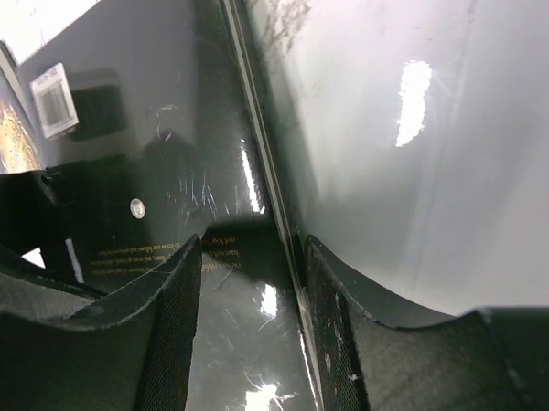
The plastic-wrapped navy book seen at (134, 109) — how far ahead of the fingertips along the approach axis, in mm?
Approximately 64 millimeters.

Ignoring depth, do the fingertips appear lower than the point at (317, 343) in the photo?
No.

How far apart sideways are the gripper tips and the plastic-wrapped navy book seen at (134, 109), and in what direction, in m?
Best guess: 0.058 meters to the left.

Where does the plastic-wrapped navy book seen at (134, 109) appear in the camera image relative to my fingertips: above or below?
In the camera image, the plastic-wrapped navy book seen at (134, 109) is above the fingertips.

